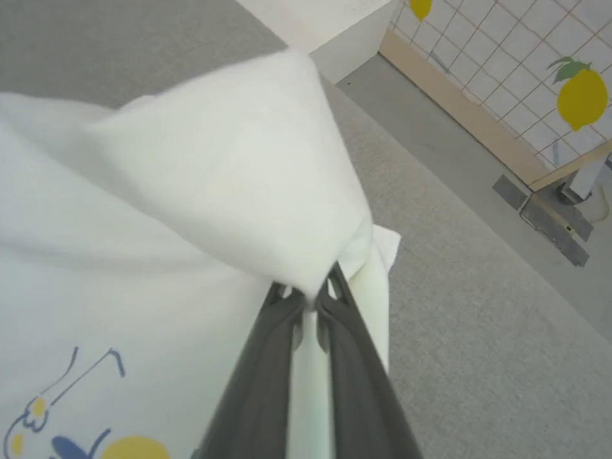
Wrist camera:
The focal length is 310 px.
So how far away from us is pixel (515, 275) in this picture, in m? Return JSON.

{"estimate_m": 0.226}

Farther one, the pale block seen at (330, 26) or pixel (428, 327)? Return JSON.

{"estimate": "pale block seen at (330, 26)"}

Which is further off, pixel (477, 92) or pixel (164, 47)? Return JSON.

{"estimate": "pixel (477, 92)"}

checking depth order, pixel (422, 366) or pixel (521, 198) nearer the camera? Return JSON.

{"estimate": "pixel (422, 366)"}

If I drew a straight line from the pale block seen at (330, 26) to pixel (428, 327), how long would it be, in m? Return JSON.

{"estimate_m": 0.568}

